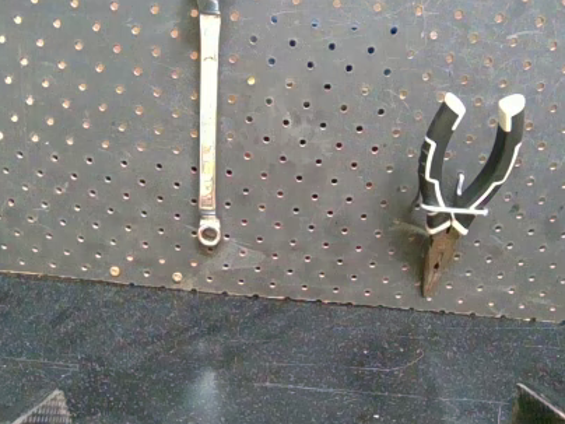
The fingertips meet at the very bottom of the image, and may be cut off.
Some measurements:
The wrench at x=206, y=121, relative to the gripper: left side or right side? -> left
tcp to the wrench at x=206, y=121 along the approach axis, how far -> about 24.3 cm
